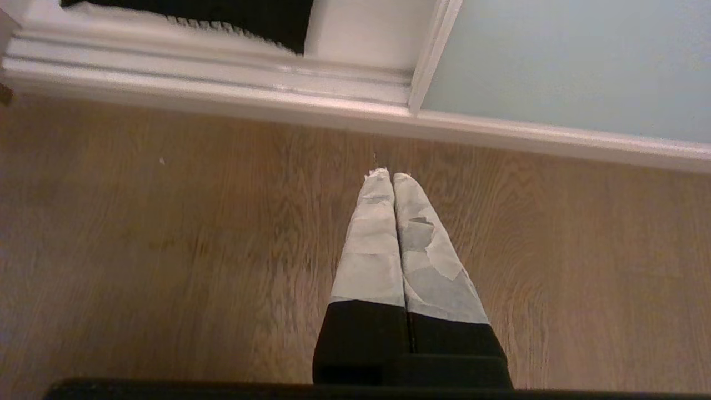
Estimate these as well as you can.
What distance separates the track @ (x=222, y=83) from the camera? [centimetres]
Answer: roughly 65 cm
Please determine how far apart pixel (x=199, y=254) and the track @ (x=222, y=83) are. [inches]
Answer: roughly 12 in
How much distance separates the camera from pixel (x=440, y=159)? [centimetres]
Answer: roughly 71 cm
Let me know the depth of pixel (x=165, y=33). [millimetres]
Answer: roughly 657 mm
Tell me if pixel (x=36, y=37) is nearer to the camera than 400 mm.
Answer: nope
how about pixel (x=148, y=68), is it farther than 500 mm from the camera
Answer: yep
